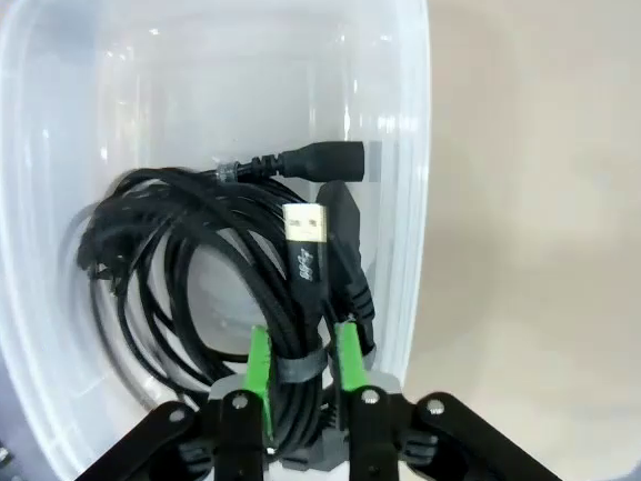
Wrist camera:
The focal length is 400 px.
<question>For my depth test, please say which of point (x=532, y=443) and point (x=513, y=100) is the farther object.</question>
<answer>point (x=532, y=443)</answer>
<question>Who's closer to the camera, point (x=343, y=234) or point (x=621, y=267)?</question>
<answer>point (x=343, y=234)</answer>
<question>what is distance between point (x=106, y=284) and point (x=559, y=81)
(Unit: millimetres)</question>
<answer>about 347 mm</answer>
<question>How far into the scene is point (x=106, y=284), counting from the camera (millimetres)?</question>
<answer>about 260 mm</answer>
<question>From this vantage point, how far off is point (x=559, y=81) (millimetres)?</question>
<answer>about 226 mm</answer>
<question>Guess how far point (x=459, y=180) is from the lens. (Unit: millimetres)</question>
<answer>about 249 mm</answer>
